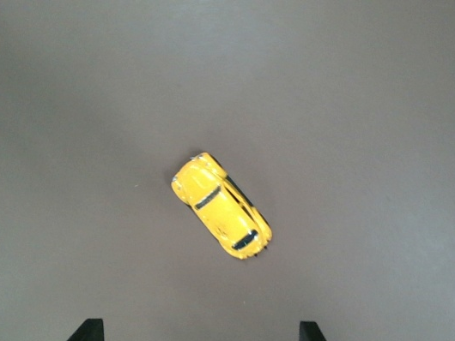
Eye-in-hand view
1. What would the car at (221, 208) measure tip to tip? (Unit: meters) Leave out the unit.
0.102
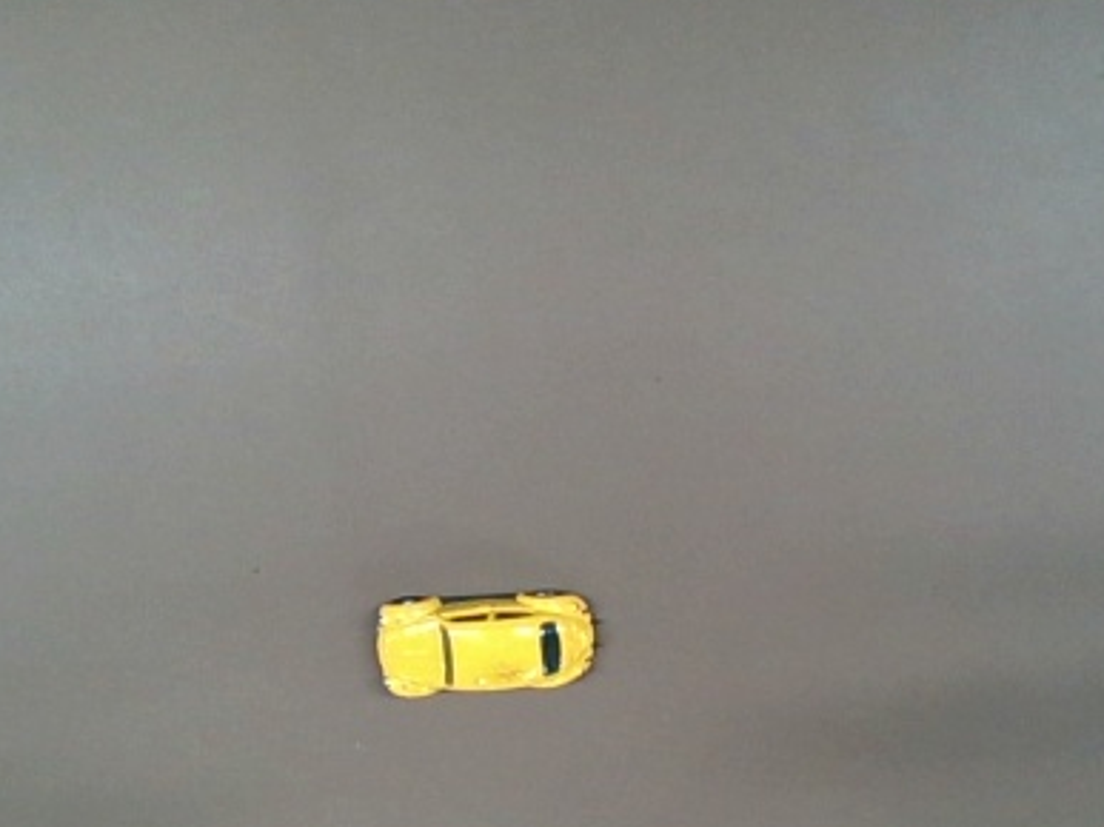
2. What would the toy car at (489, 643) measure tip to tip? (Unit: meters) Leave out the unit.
0.105
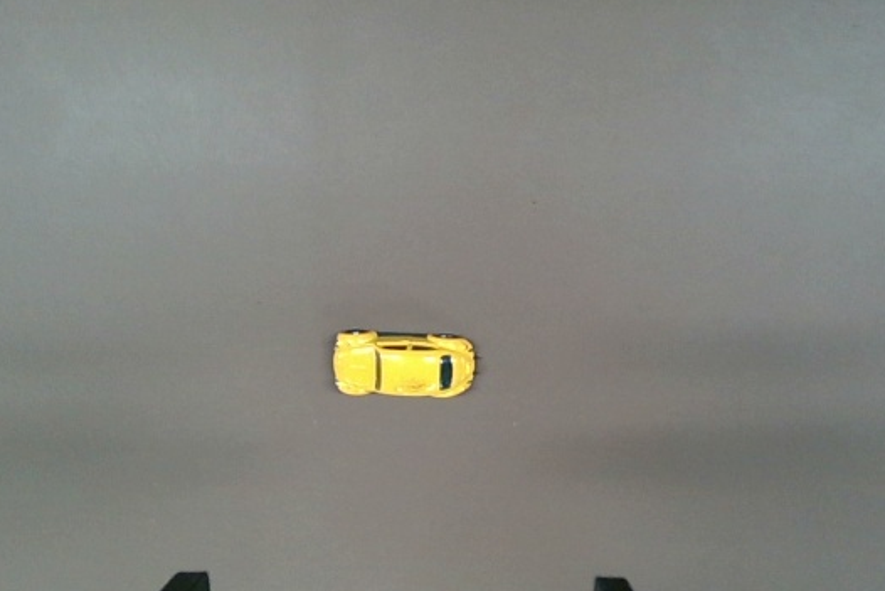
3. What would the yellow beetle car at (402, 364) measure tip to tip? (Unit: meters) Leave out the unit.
0.105
